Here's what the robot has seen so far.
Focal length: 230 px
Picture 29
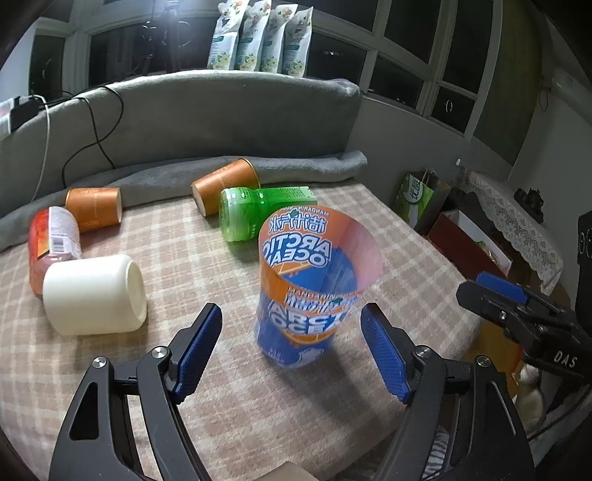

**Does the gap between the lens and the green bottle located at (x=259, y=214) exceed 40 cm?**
No.

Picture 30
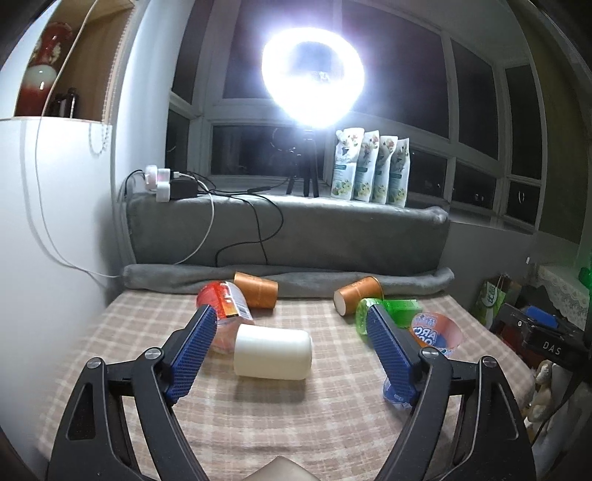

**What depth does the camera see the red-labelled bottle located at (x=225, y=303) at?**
Approximately 32.0 cm.

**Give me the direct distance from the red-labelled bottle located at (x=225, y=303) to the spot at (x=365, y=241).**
Approximately 35.0 cm.

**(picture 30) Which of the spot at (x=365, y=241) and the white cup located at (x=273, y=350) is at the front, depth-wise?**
The white cup located at (x=273, y=350).

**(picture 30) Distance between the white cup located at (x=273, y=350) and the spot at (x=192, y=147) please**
Approximately 114.8 cm.

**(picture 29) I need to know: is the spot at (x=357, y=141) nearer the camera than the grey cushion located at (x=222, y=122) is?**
No.

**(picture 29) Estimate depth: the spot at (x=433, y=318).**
Approximately 24.1 cm.

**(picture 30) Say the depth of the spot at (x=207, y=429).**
Approximately 18.8 cm.

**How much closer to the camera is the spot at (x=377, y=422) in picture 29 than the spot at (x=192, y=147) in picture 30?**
90.3 cm.

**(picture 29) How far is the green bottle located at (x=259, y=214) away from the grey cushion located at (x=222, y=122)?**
Approximately 20.7 cm.

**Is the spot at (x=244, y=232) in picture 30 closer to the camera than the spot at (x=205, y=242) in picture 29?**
No.

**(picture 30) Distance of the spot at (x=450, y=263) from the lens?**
Approximately 57.1 cm.

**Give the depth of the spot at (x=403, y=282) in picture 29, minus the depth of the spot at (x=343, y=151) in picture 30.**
-37.1 cm.

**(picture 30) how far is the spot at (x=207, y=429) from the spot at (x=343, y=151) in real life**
Approximately 73.3 cm.

